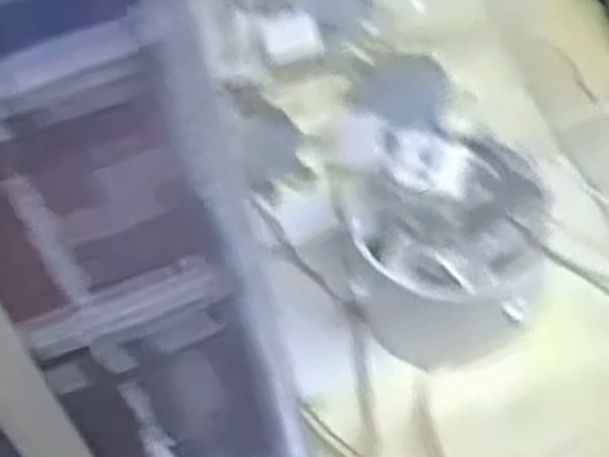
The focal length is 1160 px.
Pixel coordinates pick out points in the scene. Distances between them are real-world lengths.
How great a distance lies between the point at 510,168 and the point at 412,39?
8.3cm

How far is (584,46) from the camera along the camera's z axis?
33.2 cm

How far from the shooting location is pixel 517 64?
0.335 metres

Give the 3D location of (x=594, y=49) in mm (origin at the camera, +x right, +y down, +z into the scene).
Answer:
(83, -52, 330)

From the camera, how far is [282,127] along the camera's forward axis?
12.98 inches

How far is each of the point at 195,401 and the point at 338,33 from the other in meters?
0.181

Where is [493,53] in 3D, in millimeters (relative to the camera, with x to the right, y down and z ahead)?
(55, -51, 338)

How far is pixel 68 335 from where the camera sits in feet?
0.531

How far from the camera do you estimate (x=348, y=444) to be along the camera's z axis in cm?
27.8

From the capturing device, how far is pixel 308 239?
1.025 feet

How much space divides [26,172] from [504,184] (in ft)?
0.494

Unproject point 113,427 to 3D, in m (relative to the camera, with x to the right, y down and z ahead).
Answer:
(-0.030, 0.031, 0.183)

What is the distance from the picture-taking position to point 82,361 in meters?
0.167

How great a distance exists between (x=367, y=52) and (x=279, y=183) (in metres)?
0.051

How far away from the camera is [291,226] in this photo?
31.5cm

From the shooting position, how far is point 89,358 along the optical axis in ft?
0.550

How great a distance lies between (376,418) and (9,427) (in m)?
0.132
